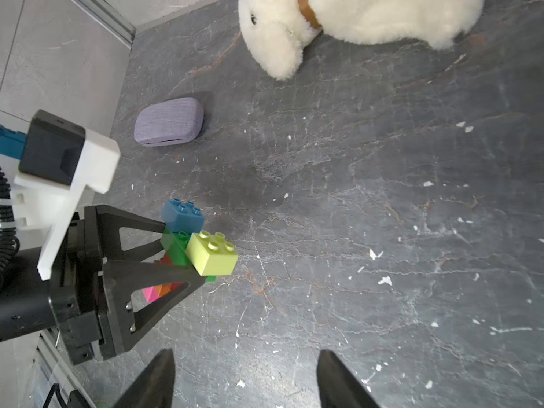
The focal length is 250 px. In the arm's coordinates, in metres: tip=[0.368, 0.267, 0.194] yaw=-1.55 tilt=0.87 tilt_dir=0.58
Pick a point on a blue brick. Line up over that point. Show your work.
Blue brick: pixel (182, 217)
Going straight down, the gripper lands at: (348, 315)
Gap right in the image ≈ -0.120 m
Gap up in the image ≈ 0.085 m
Image right, in the arm's axes = (cos(yaw), sin(yaw)) = (cos(-1.55), sin(-1.55)) = (0.021, -1.000)
Image up, in the arm's axes = (-sin(yaw), cos(yaw)) = (1.000, 0.021)
Move = gap right * image right + gap up * image up = -0.120 * (0.021, -1.000) + 0.085 * (1.000, 0.021) = (0.082, 0.122) m
New position = tip + move = (0.368, 0.267) + (0.082, 0.122) = (0.450, 0.389) m
Distance to move = sqrt(0.082^2 + 0.122^2) = 0.147 m
Lined up to begin with (within 0.02 m)? 0.147 >= 0.02, so no
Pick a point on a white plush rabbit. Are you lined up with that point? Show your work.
White plush rabbit: pixel (280, 25)
Going straight down, the gripper lands at: (348, 315)
Gap right in the image ≈ -0.029 m
Gap up in the image ≈ 0.278 m
Image right, in the arm's axes = (cos(yaw), sin(yaw)) = (cos(-1.55), sin(-1.55)) = (0.021, -1.000)
Image up, in the arm's axes = (-sin(yaw), cos(yaw)) = (1.000, 0.021)
Move = gap right * image right + gap up * image up = -0.029 * (0.021, -1.000) + 0.278 * (1.000, 0.021) = (0.277, 0.035) m
New position = tip + move = (0.368, 0.267) + (0.277, 0.035) = (0.645, 0.302) m
Distance to move = sqrt(0.277^2 + 0.035^2) = 0.279 m
Lined up (within 0.02 m)? 0.279 >= 0.02, so no
